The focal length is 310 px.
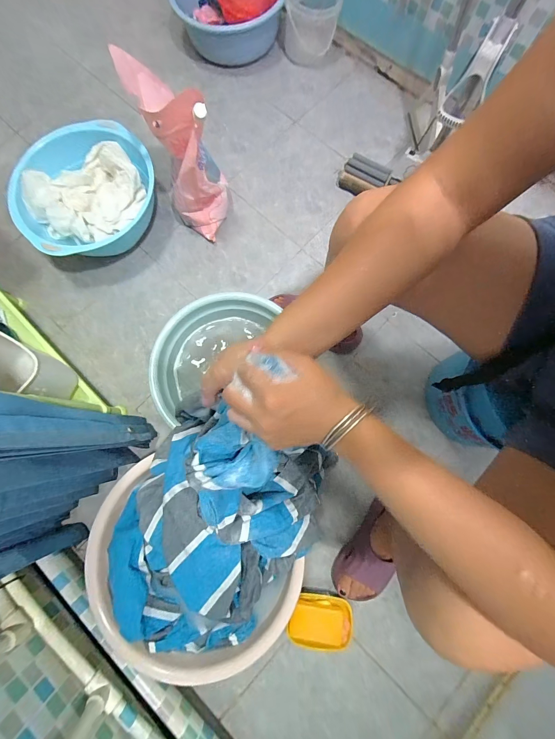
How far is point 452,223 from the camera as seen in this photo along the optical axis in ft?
0.871

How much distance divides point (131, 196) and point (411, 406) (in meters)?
0.887

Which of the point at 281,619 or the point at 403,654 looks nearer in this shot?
the point at 281,619

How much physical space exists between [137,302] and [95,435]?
425 millimetres

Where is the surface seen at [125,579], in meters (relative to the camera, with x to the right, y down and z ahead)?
(-0.264, 0.366, 0.536)

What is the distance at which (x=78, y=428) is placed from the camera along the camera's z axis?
1.590 feet

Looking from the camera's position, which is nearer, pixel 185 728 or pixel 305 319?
pixel 305 319

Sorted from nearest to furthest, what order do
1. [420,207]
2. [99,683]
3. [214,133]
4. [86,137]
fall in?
[420,207], [99,683], [86,137], [214,133]

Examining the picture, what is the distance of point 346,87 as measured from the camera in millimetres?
962

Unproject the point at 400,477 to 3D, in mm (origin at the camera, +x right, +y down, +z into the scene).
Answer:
(97, 86, 243)

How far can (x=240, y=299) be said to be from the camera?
0.692 m

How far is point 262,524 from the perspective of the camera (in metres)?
0.488

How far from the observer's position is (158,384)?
0.642 meters

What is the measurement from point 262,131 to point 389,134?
0.379 metres

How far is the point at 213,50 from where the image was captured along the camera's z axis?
0.958 m

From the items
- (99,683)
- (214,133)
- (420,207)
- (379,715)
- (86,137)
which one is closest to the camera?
(420,207)

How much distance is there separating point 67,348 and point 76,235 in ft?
0.978

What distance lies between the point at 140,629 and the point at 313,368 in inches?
22.40

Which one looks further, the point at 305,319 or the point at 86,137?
the point at 86,137

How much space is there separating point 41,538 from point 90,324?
1.622 feet

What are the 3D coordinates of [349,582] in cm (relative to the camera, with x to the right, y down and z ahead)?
(14.6, 43.6, 62.9)

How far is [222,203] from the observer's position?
81.7cm

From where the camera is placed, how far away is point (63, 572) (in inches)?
24.09
